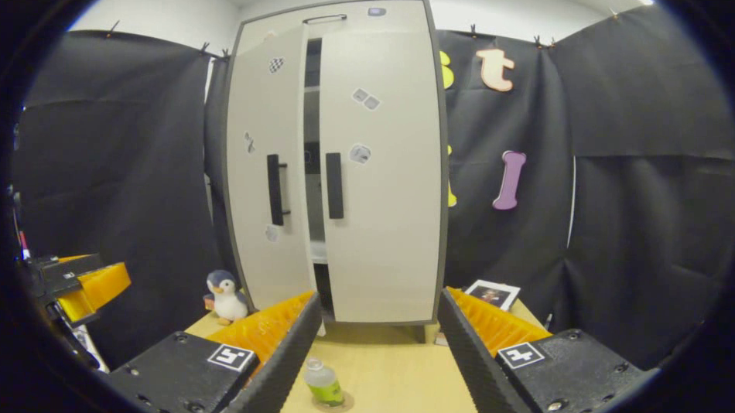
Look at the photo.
### Range to pixel [426, 185]? Report lengths in centimeters. Roughly is fine.
Along the camera's viewing axis, pixel [426, 185] is 50 centimetres out.

### How far off is pixel [402, 13] from whoever took this picture? Report lengths in centimeters. Roughly is fine.
The depth at pixel [402, 13] is 44 centimetres.

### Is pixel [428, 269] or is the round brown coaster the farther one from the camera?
I don't see any round brown coaster in this image.

### Camera-to-toy penguin range? Report lengths in centimeters. Roughly is fine.
Measured from the camera, the toy penguin is 66 centimetres away.

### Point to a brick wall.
No brick wall in view, so I can't say.

